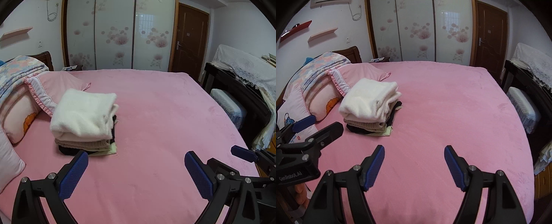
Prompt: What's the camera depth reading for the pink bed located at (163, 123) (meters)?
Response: 0.75

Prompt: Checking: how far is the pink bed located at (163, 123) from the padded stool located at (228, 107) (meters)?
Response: 1.07

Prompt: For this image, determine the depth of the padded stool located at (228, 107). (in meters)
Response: 1.13

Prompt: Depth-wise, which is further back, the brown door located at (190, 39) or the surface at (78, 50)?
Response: brown door located at (190, 39)

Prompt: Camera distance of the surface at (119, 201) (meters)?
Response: 0.36

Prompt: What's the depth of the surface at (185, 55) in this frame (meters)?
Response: 2.49

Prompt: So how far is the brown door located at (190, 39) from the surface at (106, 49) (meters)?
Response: 2.00

